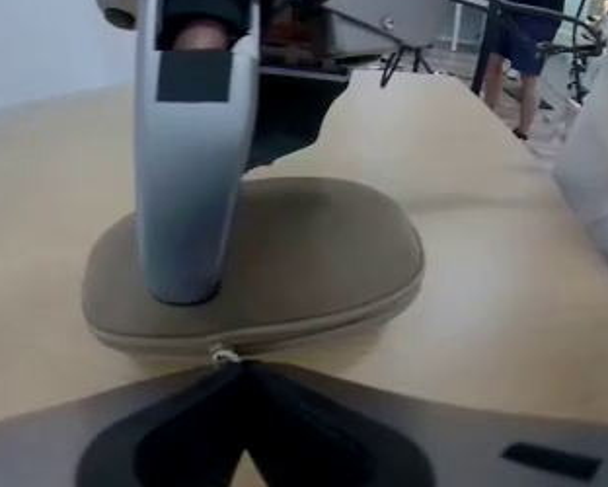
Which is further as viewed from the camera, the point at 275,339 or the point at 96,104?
the point at 96,104

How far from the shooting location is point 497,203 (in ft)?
0.719

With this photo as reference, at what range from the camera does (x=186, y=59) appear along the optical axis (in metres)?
0.061

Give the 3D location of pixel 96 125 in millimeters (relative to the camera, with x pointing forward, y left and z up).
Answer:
(308, 269, 158)

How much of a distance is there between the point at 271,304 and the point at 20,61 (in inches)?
36.83

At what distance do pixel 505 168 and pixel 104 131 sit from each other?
1.447ft

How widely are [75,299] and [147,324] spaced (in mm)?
85

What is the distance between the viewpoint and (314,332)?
118mm

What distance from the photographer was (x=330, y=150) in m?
0.257

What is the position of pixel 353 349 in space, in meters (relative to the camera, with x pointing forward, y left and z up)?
(0.139, -0.024, -0.050)

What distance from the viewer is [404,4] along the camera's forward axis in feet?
0.278

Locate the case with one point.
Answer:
(316, 260)

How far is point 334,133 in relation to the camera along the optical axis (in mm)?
281

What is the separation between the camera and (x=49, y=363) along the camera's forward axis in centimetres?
11.4

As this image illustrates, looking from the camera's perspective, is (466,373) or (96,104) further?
(96,104)

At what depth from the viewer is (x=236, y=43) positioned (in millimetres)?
69

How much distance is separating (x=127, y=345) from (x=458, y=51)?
13.754 feet

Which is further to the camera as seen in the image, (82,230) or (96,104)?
(96,104)
